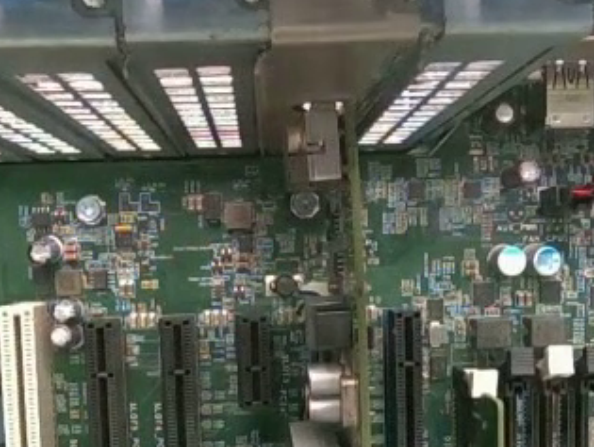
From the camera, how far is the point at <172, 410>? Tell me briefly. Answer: The camera depth at the point at <172, 410> is 7.9 in.
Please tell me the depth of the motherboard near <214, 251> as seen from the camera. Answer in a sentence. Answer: From the lens, the motherboard near <214, 251> is about 8.1 in away.
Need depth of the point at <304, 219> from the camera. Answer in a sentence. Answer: The point at <304, 219> lies at roughly 8.1 in from the camera.
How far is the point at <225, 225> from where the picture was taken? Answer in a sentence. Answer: From where the picture was taken, the point at <225, 225> is about 8.1 in away.
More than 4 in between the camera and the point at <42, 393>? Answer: yes
